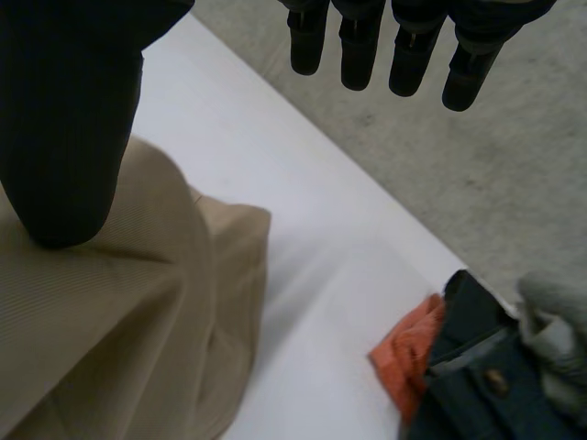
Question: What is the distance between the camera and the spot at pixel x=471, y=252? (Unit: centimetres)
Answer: 62.9 cm

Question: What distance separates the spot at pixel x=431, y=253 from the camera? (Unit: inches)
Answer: 22.6 in

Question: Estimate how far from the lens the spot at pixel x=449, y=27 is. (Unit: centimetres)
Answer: 53.9 cm

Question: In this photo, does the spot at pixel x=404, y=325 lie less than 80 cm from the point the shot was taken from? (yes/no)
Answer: yes

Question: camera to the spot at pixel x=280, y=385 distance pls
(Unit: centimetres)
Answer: 24.2 cm

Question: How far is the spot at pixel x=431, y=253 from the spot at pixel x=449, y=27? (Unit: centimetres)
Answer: 34.6 cm

